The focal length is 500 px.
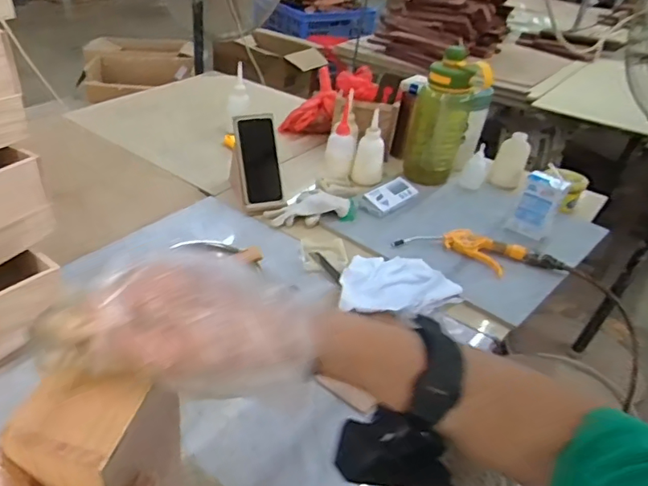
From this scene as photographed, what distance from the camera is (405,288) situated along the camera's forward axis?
2.680ft

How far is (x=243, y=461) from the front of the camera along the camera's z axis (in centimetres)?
51.7

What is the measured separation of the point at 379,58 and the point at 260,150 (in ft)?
4.89

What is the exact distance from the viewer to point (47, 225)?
61.7 centimetres

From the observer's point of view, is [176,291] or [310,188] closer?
[176,291]

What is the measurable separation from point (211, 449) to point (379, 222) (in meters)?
0.57

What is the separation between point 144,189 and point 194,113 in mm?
390

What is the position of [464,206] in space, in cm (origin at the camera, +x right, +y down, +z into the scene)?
(29.6, -7.5, 116.0)

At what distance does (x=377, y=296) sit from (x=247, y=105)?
2.452 ft

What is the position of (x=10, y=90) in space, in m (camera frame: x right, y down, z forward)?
(-0.344, -0.169, 0.513)

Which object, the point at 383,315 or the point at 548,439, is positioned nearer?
the point at 548,439

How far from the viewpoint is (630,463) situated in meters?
0.28

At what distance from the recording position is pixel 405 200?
1068mm

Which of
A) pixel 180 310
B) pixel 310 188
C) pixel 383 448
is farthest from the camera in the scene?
pixel 310 188

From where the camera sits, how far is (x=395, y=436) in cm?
28.8

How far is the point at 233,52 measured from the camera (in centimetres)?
275.4

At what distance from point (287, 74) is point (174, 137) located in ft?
5.10

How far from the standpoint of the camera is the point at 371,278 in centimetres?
81.9

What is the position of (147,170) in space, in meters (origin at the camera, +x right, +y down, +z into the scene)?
(-0.397, -0.162, 1.083)

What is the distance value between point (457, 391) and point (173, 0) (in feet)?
7.27

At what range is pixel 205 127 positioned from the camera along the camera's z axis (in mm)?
1296

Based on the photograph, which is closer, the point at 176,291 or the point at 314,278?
the point at 176,291

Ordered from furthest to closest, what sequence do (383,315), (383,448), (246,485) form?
(383,315) > (246,485) > (383,448)
